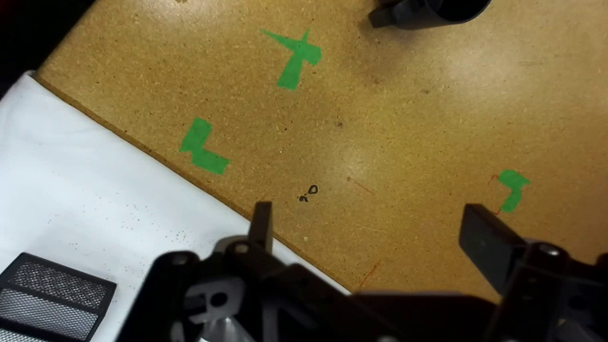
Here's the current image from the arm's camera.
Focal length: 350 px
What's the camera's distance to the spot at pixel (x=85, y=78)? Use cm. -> About 36.3 centimetres from the camera.
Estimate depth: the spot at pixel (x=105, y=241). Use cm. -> The depth is 42.1 centimetres.
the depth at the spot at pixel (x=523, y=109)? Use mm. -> The camera is 507 millimetres from the spot at pixel (x=523, y=109).
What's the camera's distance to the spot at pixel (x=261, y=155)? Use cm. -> I'd estimate 43.5 centimetres.
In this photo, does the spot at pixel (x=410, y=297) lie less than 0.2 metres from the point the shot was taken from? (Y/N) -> Y
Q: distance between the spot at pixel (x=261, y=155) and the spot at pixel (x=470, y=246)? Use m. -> Around 0.314 metres, point to point.
